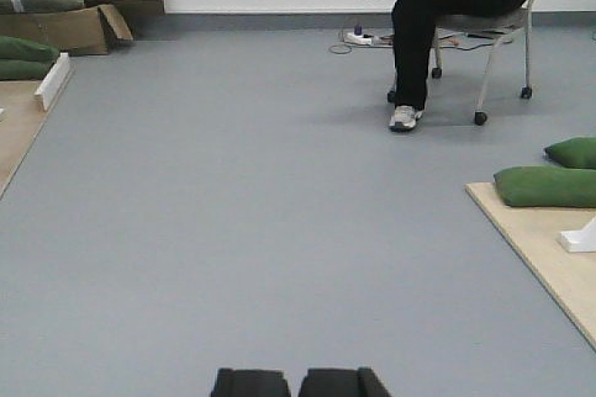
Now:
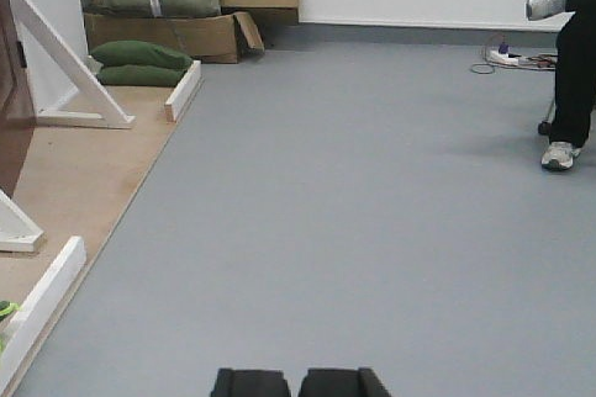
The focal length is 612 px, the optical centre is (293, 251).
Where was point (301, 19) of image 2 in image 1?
[167, 9]
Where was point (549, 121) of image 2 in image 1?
[395, 89]
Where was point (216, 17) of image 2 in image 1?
[80, 10]
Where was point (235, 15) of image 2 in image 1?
[99, 7]
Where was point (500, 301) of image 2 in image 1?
[354, 239]
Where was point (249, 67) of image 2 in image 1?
[120, 57]
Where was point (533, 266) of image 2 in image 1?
[382, 209]
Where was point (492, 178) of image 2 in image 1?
[349, 141]
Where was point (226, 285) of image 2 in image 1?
[108, 250]
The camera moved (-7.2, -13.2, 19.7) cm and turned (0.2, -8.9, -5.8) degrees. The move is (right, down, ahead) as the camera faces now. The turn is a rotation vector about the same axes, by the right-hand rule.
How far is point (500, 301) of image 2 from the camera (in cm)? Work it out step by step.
Match in image 1: (354, 239)
Lens distortion: small
With the camera's turn undone = (354, 239) rotated by (-0.2, 8.9, 5.8) degrees = (453, 252)
Shift in y = 252 - 301 = -49 px
Pixels from centre = 252 - 251 = 1 px
Depth = (focal length × move down - pixels from centre × move ahead) / shift = (612 × (-13.2) - 1 × 19.7) / (-49) = (-8078.4 - 19.7) / (-49) = -8098.1 / (-49) = 165.3 cm
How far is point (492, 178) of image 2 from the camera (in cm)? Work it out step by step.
Match in image 1: (349, 141)
Lens distortion: small
With the camera's turn undone = (349, 141) rotated by (-0.2, 8.9, 5.8) degrees = (458, 151)
Shift in x = 458 - 492 = -34 px
Pixels from centre = 458 - 293 = 165 px
Depth = (focal length × move right - pixels from centre × move ahead) / shift = (612 × (-7.2) - 165 × 19.7) / (-34) = (-4406.4 - 3250.5) / (-34) = -7656.9 / (-34) = 225.2 cm
